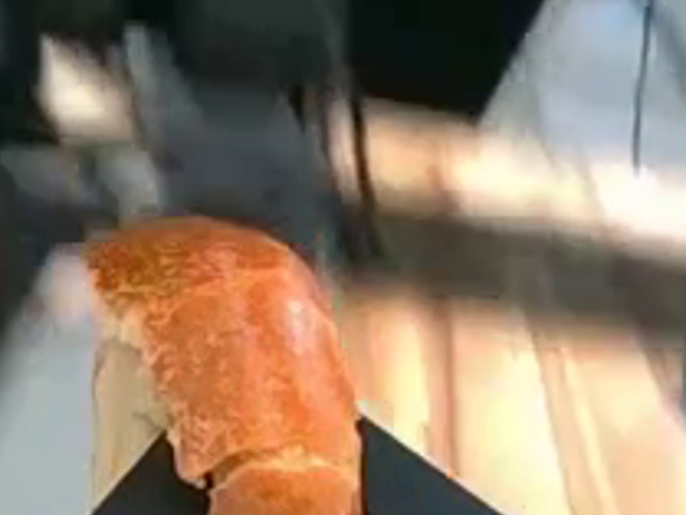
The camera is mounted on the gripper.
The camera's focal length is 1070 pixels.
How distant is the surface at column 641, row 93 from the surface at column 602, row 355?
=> ~245.1 cm
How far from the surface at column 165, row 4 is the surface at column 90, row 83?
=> ~33.8 cm
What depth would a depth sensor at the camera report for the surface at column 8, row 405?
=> ~47.9 cm
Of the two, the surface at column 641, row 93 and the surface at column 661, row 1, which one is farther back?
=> The surface at column 661, row 1
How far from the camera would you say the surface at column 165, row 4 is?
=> ~101.3 cm
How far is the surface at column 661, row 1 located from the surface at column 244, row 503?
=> ~365.2 cm
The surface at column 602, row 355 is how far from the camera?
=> ~64.7 cm
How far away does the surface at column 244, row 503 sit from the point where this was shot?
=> ~8.2 cm
